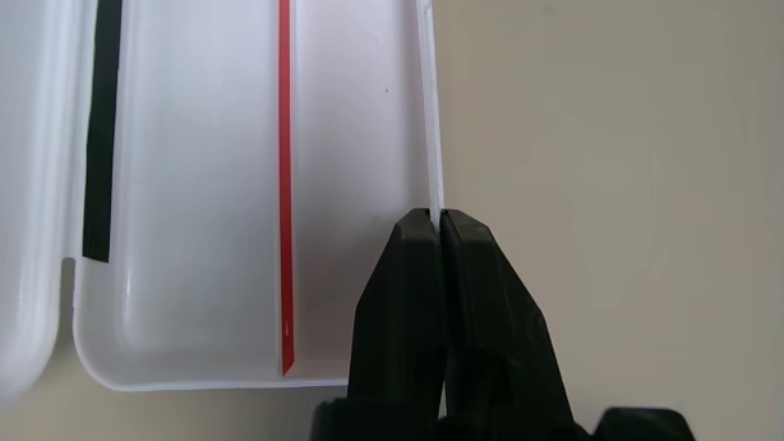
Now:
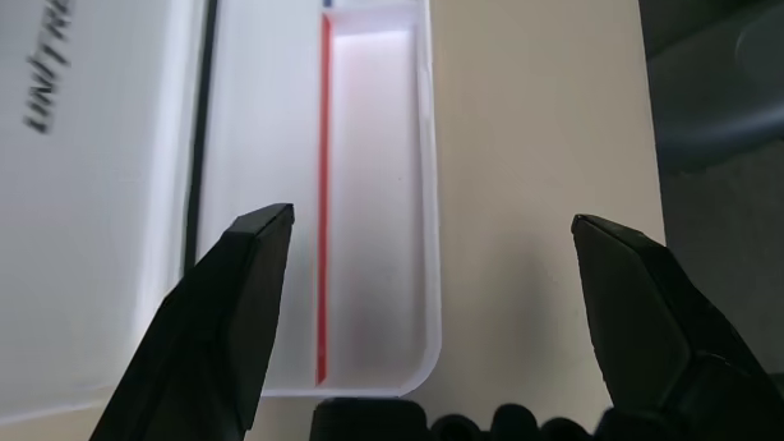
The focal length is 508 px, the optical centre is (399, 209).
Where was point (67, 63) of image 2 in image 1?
out of view
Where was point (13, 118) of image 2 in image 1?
out of view
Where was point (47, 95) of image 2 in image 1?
out of view
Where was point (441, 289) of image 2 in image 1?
hidden
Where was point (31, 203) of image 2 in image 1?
out of view
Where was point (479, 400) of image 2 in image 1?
out of view
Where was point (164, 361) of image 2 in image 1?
on the gripper
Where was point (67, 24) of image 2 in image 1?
out of view
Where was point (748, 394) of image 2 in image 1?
on the gripper
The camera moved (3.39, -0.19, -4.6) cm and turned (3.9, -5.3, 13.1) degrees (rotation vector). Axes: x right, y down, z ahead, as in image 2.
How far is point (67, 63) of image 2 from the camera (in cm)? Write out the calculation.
In image 1: out of view, so can't triangulate
Depth by eye ≈ 14.3 cm
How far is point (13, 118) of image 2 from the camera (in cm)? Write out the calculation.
In image 1: out of view, so can't triangulate
Depth by eye ≈ 12.9 cm
